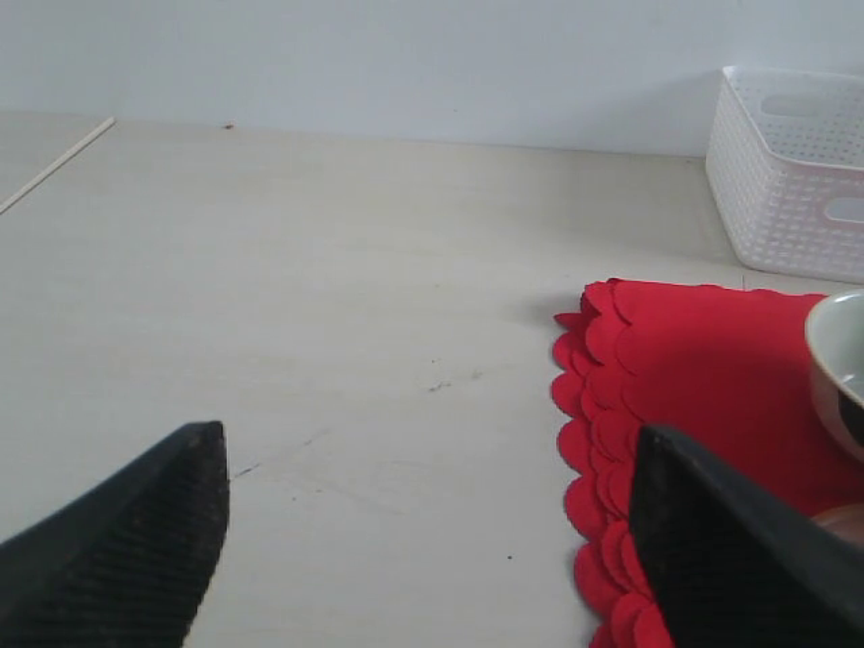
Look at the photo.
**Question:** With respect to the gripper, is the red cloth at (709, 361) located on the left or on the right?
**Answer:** Right, no doubt.

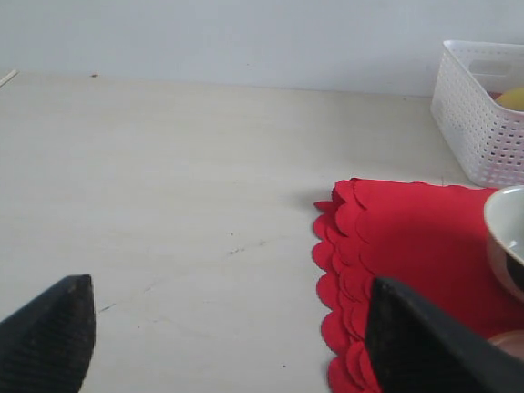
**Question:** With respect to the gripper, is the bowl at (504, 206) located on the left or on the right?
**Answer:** Right, no doubt.

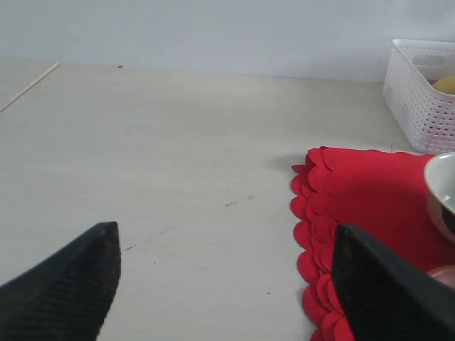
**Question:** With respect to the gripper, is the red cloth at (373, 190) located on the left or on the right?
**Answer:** Right, no doubt.

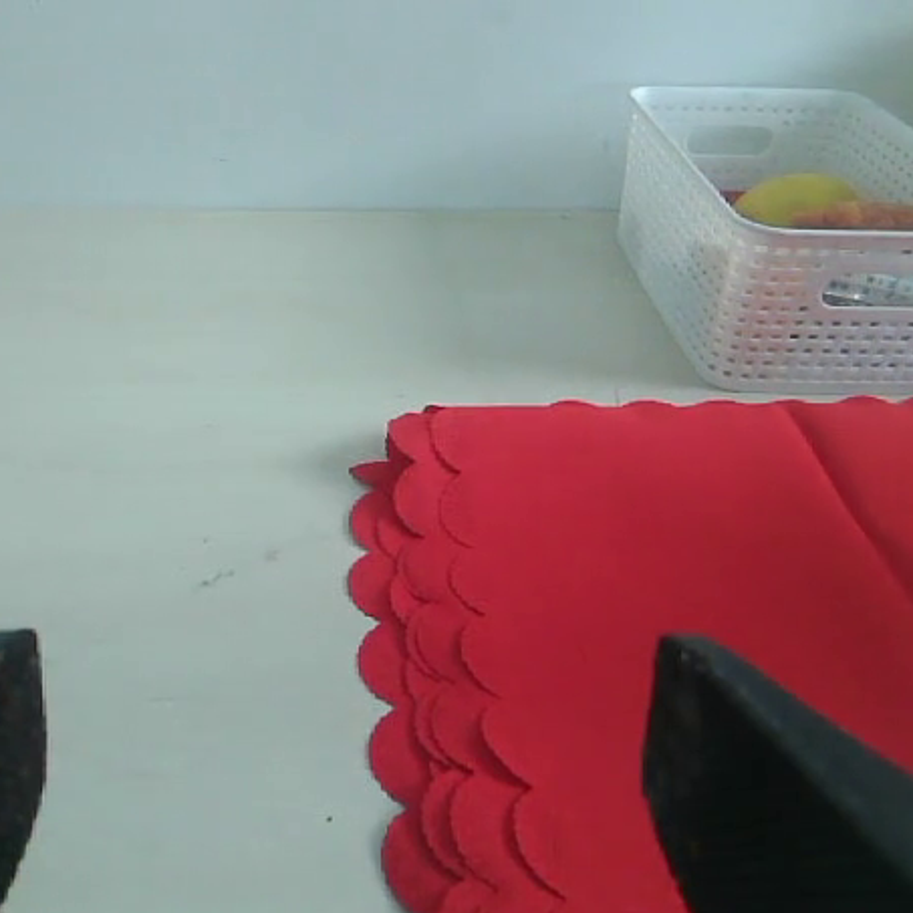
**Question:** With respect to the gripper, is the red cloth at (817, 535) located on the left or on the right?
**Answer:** Right, no doubt.

